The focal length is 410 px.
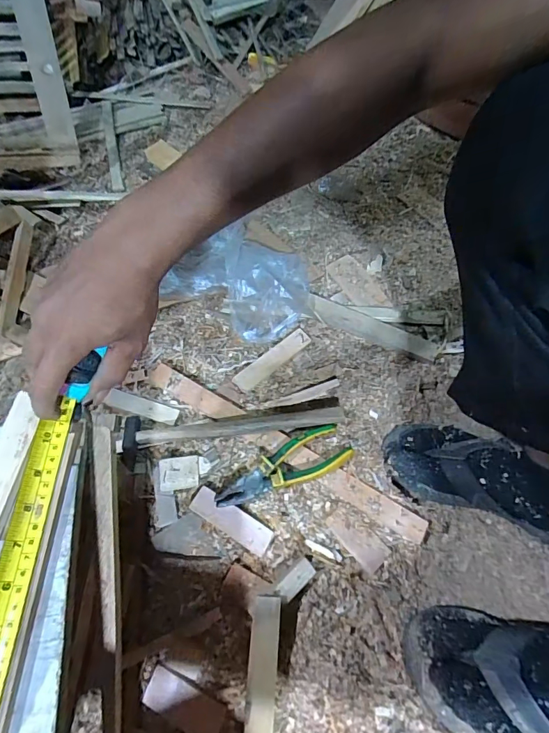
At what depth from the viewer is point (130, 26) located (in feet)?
3.519

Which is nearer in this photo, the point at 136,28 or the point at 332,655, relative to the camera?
the point at 332,655

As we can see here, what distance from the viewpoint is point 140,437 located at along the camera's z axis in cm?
52.3

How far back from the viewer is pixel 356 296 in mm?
675

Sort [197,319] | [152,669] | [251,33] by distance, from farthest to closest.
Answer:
[251,33] > [197,319] > [152,669]

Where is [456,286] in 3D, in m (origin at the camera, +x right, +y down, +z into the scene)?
(0.304, -0.135, 0.691)

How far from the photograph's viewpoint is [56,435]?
0.334 meters

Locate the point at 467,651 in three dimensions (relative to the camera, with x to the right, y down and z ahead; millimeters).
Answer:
(192, 282, 416)

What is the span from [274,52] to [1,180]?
2.744 feet

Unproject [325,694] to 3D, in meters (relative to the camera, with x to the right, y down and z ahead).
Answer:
(0.050, 0.321, 0.409)

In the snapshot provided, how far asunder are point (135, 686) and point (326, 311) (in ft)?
1.666

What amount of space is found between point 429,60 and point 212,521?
46.8 centimetres

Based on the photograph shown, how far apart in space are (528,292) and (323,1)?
183.2cm

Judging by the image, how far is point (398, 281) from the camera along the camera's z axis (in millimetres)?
699

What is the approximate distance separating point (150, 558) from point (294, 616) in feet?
0.559

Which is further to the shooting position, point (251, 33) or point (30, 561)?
point (251, 33)

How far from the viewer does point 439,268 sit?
713 mm

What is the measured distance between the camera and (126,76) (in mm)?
1098

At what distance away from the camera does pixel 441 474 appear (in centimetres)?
51.1

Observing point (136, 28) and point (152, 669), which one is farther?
point (136, 28)

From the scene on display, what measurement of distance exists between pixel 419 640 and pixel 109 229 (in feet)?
1.569

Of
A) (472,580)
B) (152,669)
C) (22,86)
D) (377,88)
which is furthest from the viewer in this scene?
(22,86)

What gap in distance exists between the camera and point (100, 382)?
0.329 metres
